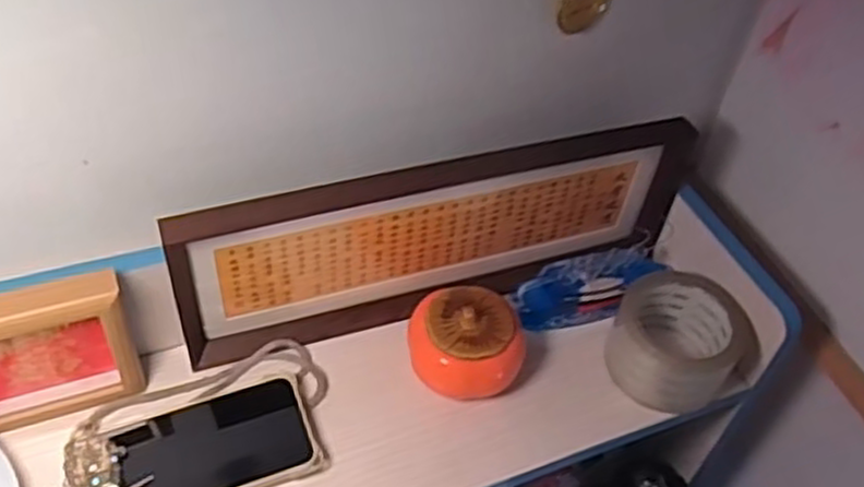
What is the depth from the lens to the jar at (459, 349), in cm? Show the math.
Edge pixels: (407, 342), (526, 342)
True span across the view ≈ 9.2 cm
Span in pixels = 526 − 407 = 119 px
Focal length ≈ 830 px
Distance from the camera = focal length × true span ÷ span in pixels = 830 × 9.2 ÷ 119 = 64.2 cm
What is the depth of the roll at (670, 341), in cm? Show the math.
Edge pixels: (716, 282), (627, 395)
True span across the view ≈ 11.5 cm
Span in pixels = √((716 − 627)² + (395 − 282)²) = 144 px
Distance from the camera = focal length × true span ÷ span in pixels = 830 × 11.5 ÷ 144 = 66.3 cm
